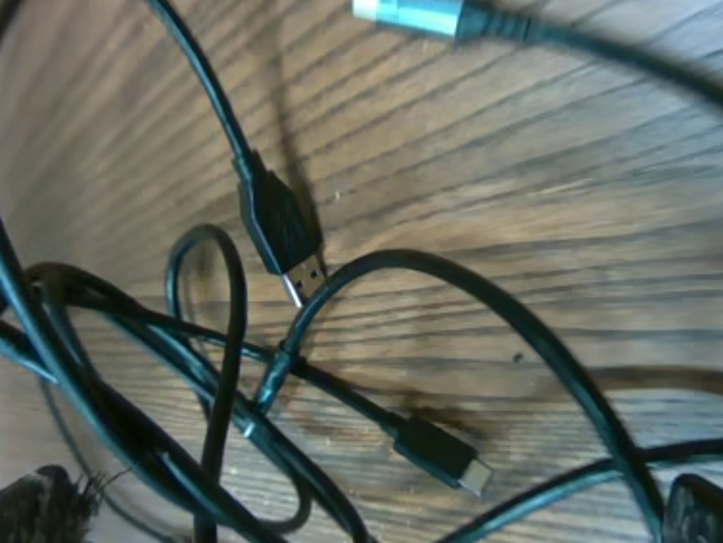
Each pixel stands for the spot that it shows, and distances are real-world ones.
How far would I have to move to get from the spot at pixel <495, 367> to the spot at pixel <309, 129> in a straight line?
8.6 centimeters

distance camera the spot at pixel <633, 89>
12.5 centimeters

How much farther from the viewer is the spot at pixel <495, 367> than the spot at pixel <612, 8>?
4.1 centimeters

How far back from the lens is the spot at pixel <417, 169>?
16.3 centimeters

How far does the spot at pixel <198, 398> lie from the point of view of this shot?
25.7 centimeters

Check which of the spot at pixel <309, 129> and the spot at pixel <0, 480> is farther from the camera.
the spot at pixel <0, 480>

